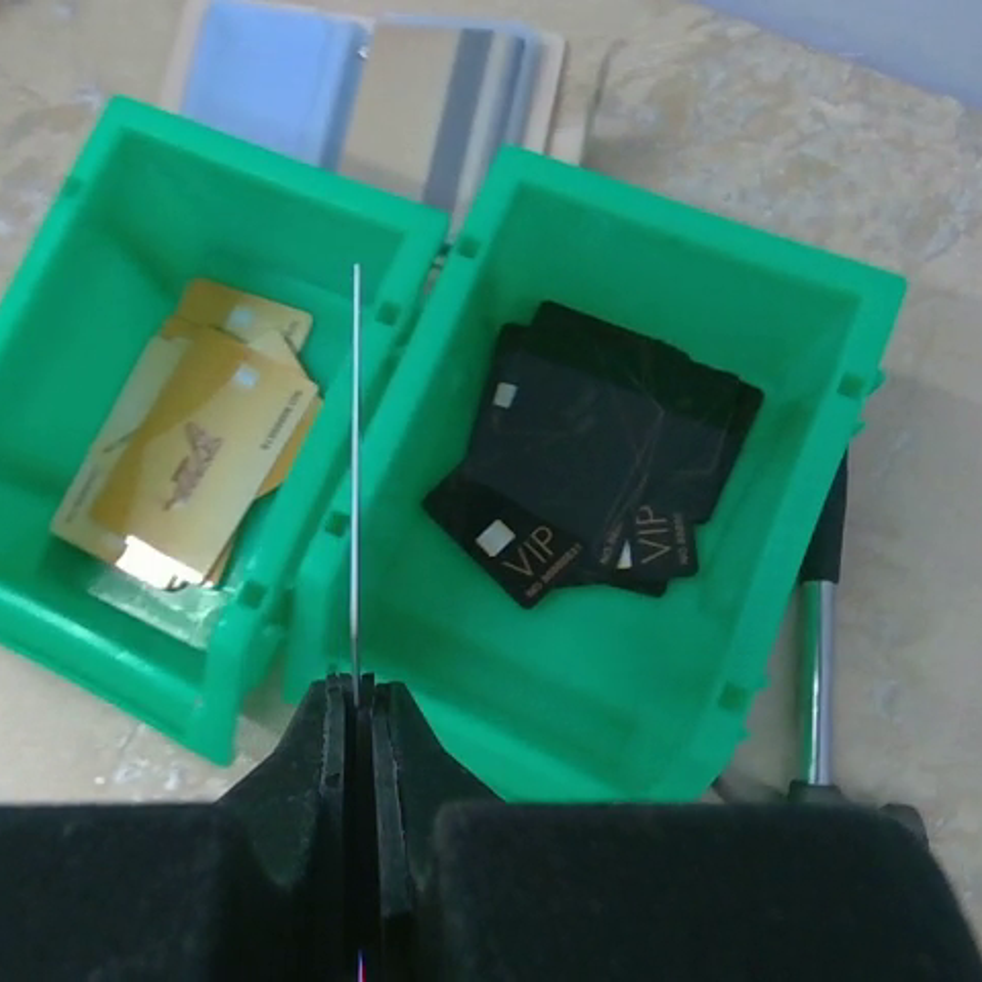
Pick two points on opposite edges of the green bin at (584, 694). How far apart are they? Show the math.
True size ≈ 12.0 cm
Opposite edges: (375, 410), (794, 571)
Size in the image = sqrt((794 - 375)^2 + (571 - 410)^2) = 449 px
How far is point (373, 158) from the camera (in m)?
0.346
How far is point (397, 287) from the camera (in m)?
0.258
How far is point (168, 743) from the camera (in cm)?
32.2
